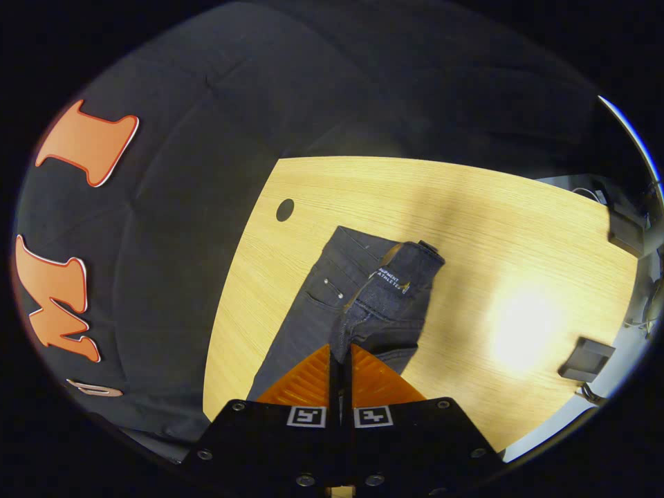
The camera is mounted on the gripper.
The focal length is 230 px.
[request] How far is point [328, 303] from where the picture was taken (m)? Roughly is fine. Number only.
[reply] 0.31
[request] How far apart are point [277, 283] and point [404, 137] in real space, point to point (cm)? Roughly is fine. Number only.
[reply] 69
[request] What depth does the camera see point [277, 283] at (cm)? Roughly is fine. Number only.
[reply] 41
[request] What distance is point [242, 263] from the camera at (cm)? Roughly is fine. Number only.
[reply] 51
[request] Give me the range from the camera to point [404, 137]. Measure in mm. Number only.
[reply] 664
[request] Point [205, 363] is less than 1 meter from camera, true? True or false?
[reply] true
